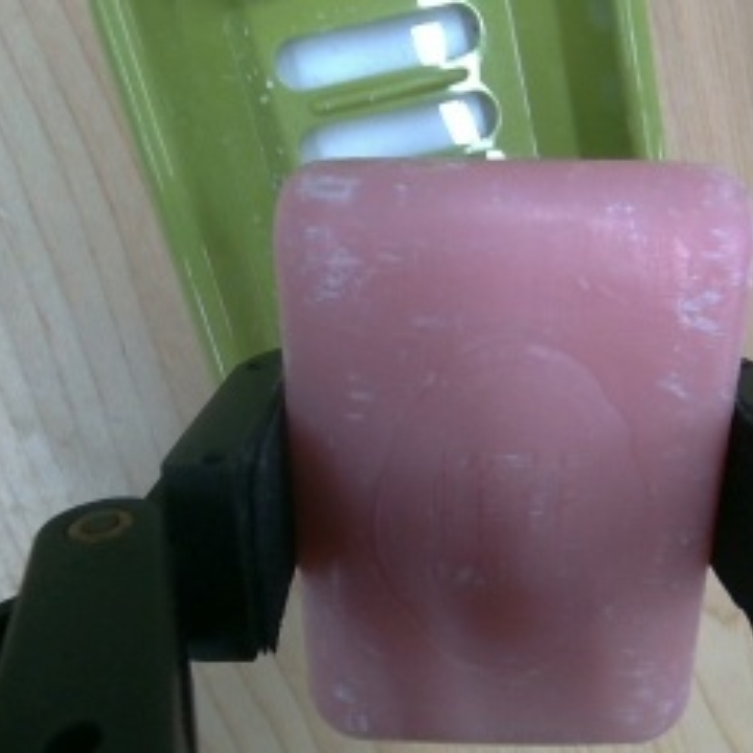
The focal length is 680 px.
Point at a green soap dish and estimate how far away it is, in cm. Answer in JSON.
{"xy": [271, 86], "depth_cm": 13.6}
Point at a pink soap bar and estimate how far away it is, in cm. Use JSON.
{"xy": [512, 293], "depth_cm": 6.6}
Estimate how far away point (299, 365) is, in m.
0.07
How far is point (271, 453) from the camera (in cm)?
7.3
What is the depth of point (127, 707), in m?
0.05
